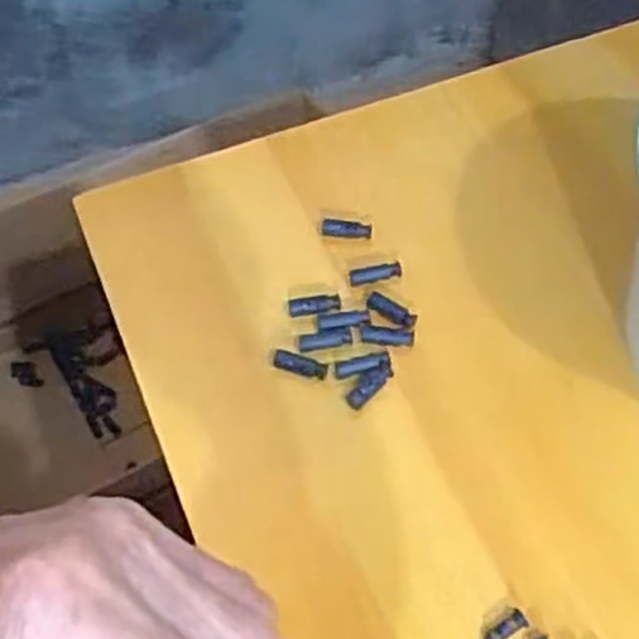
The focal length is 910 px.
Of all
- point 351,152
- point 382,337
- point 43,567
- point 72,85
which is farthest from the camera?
point 72,85

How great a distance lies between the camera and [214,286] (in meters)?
0.416

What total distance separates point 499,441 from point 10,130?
0.812 meters

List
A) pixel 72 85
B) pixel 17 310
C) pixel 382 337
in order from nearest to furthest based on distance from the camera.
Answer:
pixel 382 337 → pixel 17 310 → pixel 72 85

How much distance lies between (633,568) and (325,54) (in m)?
0.835

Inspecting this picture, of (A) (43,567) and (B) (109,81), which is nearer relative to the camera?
(A) (43,567)

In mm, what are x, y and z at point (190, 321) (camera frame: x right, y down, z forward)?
(-58, 0, 410)

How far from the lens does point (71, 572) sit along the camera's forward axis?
0.190 meters

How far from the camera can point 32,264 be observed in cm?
86.0

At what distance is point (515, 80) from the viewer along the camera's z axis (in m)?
0.490

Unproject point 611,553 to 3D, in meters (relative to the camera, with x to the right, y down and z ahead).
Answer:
(0.112, 0.089, 0.355)

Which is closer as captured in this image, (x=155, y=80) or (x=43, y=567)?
(x=43, y=567)

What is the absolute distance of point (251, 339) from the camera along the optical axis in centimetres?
40.3

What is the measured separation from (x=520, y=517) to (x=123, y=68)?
2.662ft

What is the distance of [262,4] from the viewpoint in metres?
1.011

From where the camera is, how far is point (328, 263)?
426mm

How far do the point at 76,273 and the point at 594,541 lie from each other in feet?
2.041

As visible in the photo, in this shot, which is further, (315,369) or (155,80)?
(155,80)

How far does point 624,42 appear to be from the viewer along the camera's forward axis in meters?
0.510

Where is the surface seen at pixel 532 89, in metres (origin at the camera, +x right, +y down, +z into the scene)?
(0.117, -0.127, 0.486)

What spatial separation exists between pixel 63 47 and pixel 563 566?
32.16 inches

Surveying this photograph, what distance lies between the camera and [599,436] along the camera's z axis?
380mm

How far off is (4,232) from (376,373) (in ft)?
1.864
